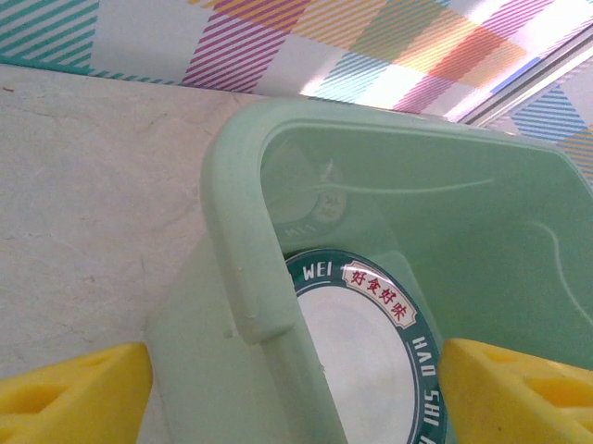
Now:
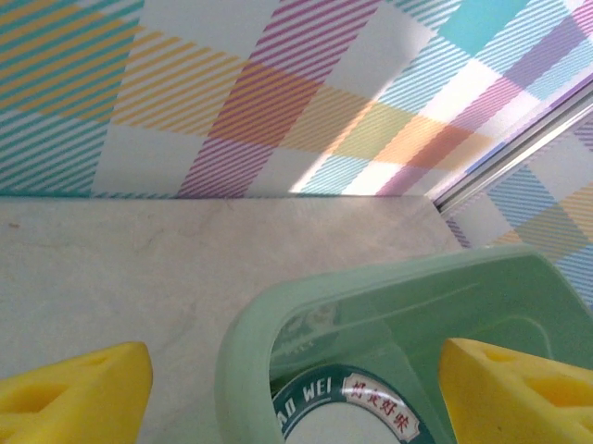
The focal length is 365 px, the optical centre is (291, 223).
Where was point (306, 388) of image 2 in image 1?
[306, 268]
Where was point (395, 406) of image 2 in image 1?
[394, 296]
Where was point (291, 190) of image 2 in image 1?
[303, 91]
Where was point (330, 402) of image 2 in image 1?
[329, 285]
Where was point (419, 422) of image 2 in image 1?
[416, 312]
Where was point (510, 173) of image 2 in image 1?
[540, 94]
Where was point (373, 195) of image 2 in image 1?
[390, 109]
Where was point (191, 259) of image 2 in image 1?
[194, 146]
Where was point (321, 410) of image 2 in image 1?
[320, 290]
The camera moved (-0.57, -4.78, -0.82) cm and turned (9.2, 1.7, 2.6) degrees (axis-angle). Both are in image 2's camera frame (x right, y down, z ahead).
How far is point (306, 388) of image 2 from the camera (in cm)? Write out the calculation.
Same point in image 1: (306, 268)
Lens distortion: small
With the camera's turn undone = (306, 268) rotated by (-9.2, -1.7, -2.6) degrees = (299, 329)
Shift in y = 329 - 388 = -59 px
Pixels from centre = 329 - 223 = 106 px
Depth = (focal length * move down - pixels from centre * move ahead) / shift = (365 * (-4.78) - 106 * (-0.82)) / (-59) = (-1744.7 - (-86.92)) / (-59) = -1657.78 / (-59) = 28.1 cm
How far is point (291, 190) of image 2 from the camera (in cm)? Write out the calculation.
Same point in image 1: (303, 91)
Lens distortion: small
With the camera's turn undone = (303, 91) rotated by (-9.2, -1.7, -2.6) degrees = (287, 154)
Shift in y = 154 - 190 = -36 px
Pixels from centre = 154 - 223 = -69 px
Depth = (focal length * move down - pixels from centre * move ahead) / shift = (365 * (-4.78) - (-69) * (-0.82)) / (-36) = (-1744.7 - 56.58) / (-36) = -1801.28 / (-36) = 50.0 cm
